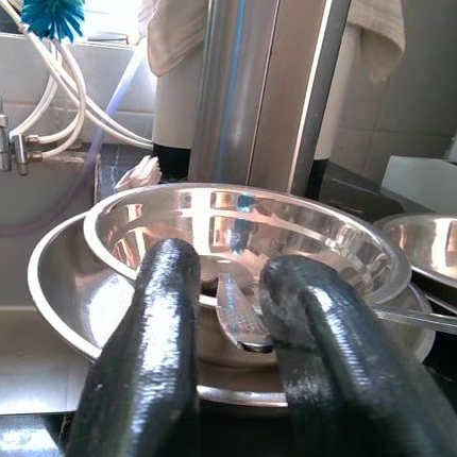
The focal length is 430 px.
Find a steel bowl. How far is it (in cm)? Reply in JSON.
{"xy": [238, 225], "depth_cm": 22.8}
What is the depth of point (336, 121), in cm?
47.7
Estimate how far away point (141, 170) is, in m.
0.383
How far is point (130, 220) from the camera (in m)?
0.210
